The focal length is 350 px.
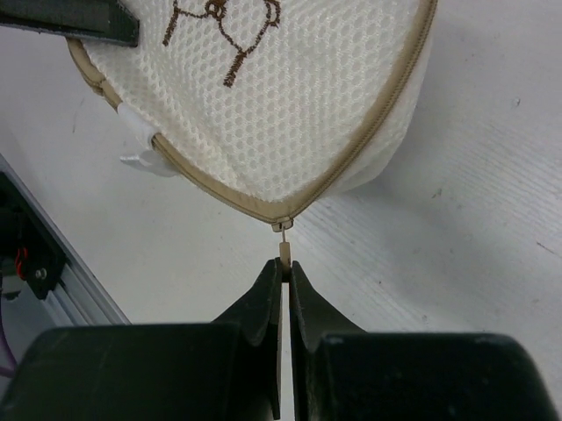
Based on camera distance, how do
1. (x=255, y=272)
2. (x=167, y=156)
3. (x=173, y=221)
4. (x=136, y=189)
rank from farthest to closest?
1. (x=136, y=189)
2. (x=173, y=221)
3. (x=255, y=272)
4. (x=167, y=156)

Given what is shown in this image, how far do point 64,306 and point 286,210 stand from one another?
1.290ft

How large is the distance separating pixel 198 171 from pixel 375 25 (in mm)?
89

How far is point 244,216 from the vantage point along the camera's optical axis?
281 mm

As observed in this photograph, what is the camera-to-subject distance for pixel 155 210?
0.332 metres

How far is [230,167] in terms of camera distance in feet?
0.478

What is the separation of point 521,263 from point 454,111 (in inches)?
3.78

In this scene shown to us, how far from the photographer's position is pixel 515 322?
19.2 cm

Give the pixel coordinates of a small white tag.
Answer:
(140,159)

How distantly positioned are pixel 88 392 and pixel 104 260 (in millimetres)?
389

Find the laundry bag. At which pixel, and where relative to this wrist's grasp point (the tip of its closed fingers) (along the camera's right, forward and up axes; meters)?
(290, 96), offset (0.002, -0.017, 0.064)

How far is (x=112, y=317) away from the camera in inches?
14.17

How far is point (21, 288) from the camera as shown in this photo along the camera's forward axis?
1.509ft

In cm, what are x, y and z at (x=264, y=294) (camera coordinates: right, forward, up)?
(-0.7, 10.1, -2.3)

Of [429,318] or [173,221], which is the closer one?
[429,318]

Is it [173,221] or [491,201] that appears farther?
[173,221]

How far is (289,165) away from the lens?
0.136 metres

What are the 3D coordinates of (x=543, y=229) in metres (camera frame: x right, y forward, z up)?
(0.139, 0.186, -0.007)

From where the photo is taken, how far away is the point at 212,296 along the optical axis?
0.976 ft
